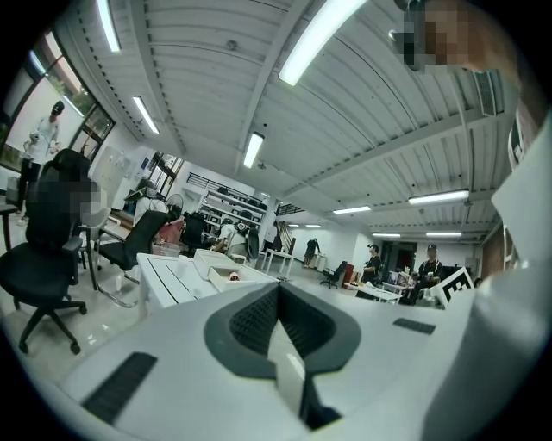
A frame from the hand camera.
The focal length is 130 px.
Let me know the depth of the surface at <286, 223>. 5.86 m
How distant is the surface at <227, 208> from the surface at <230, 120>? 2.42 m
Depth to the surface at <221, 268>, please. 0.59 m
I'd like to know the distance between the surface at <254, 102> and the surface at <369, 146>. 1.88 m
